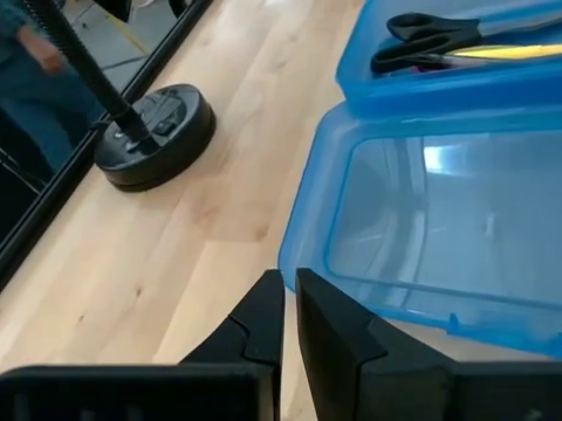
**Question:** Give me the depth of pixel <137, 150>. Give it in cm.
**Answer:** Approximately 34cm

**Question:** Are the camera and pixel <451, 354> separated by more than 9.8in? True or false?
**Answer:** False

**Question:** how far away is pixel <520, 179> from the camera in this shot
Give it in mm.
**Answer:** Approximately 215mm

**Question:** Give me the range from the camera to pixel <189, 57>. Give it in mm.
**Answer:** Approximately 513mm

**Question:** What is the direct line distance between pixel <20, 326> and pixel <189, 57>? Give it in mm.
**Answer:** Approximately 388mm

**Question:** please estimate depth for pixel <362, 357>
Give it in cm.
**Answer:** Approximately 6cm

